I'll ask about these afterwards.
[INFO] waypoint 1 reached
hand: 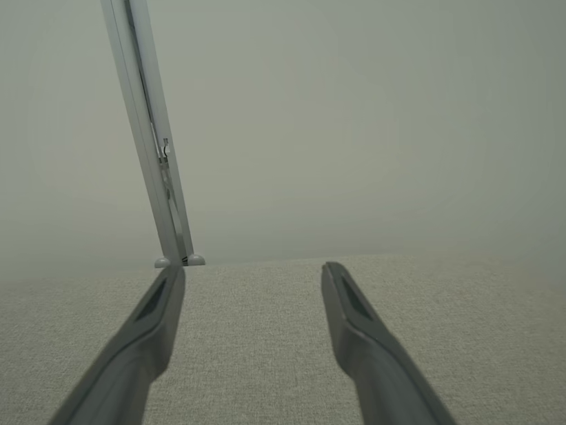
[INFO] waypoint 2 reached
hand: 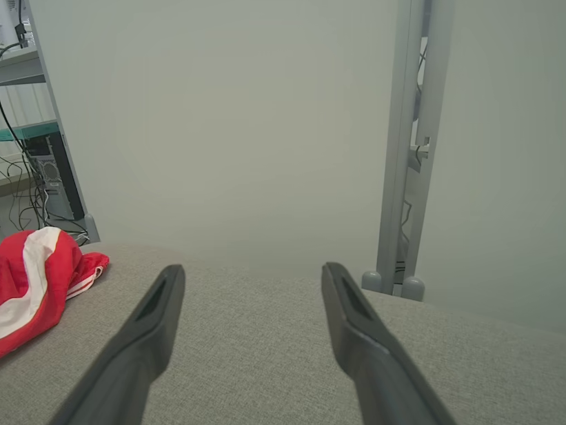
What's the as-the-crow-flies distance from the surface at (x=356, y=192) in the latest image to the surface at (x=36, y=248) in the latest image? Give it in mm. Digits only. 531
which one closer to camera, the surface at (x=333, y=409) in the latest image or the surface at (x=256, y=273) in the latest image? surface at (x=333, y=409) in the latest image
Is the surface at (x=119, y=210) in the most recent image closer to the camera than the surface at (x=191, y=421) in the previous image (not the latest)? No
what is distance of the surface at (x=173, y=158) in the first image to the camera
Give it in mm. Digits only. 694
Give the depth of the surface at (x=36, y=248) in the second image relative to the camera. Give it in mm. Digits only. 390
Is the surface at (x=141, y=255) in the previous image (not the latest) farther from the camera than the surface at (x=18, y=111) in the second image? No
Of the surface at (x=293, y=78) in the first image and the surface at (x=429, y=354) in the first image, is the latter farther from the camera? No
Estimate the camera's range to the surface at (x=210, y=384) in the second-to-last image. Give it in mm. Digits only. 258
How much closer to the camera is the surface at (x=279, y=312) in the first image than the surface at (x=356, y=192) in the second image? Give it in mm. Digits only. 322
